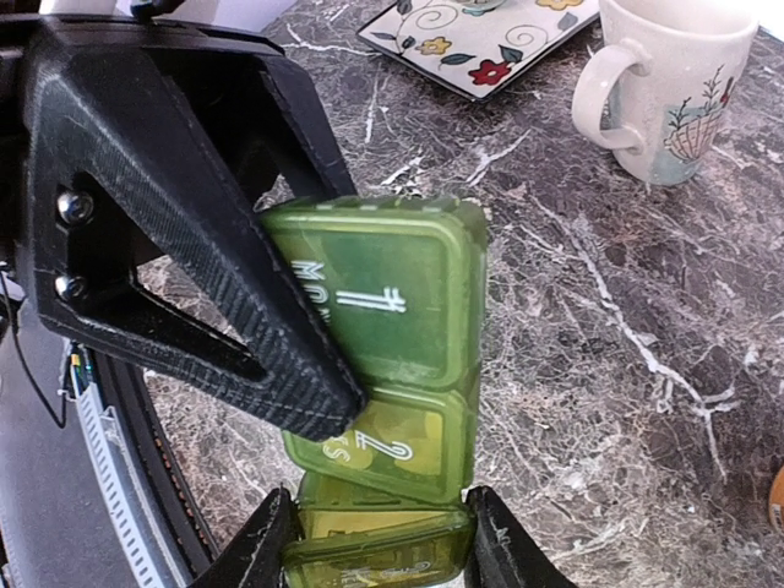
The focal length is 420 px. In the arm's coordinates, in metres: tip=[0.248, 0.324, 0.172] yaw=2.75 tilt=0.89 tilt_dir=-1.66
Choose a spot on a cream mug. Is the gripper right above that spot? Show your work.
Cream mug: pixel (670, 61)
Where the gripper would land: (382, 508)
Offset right in the picture ≈ 0.135 m
Offset up in the picture ≈ 0.173 m
Picture right, in the arm's axes = (cos(yaw), sin(yaw)) = (cos(2.75), sin(2.75)) = (-0.924, 0.382)
Picture up, in the arm's axes = (-sin(yaw), cos(yaw)) = (-0.382, -0.924)
Move = offset right · picture right + offset up · picture up = 0.135 · (-0.924, 0.382) + 0.173 · (-0.382, -0.924) = (-0.191, -0.108) m
New position = tip + move = (0.248, 0.324) + (-0.191, -0.108) = (0.057, 0.216) m
Distance to move = √((-0.191)² + (-0.108)²) = 0.219 m
Lined up (within 0.02 m)? 0.219 ≥ 0.02, so no
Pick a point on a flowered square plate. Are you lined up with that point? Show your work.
Flowered square plate: pixel (472, 48)
Where the gripper would land: (382, 508)
Offset right in the picture ≈ 0.037 m
Offset up in the picture ≈ 0.361 m
Picture right, in the arm's axes = (cos(yaw), sin(yaw)) = (cos(2.75), sin(2.75)) = (-0.924, 0.382)
Picture up, in the arm's axes = (-sin(yaw), cos(yaw)) = (-0.382, -0.924)
Move = offset right · picture right + offset up · picture up = 0.037 · (-0.924, 0.382) + 0.361 · (-0.382, -0.924) = (-0.172, -0.319) m
New position = tip + move = (0.248, 0.324) + (-0.172, -0.319) = (0.076, 0.005) m
Distance to move = √((-0.172)² + (-0.319)²) = 0.362 m
Lined up (within 0.02 m)? 0.362 ≥ 0.02, so no
